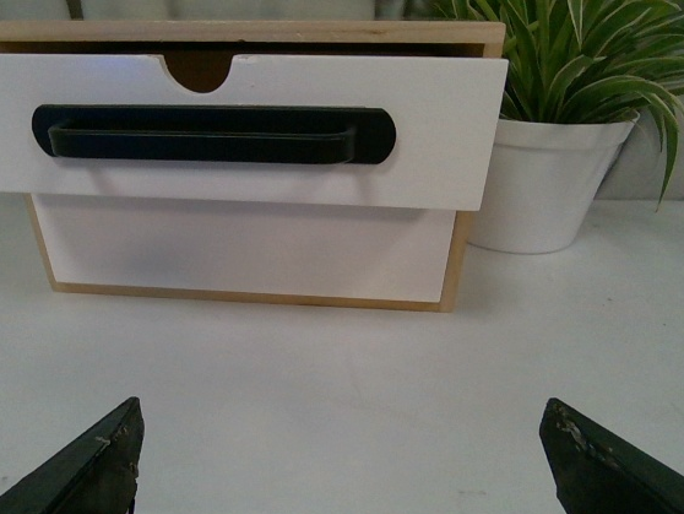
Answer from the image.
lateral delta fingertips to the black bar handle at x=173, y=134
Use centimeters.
Left 7.5 cm.
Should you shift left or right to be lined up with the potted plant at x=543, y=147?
Right.
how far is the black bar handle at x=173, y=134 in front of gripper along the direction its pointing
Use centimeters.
Approx. 20.5 cm.
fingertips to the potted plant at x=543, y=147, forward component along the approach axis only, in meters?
Approx. 0.359 m.
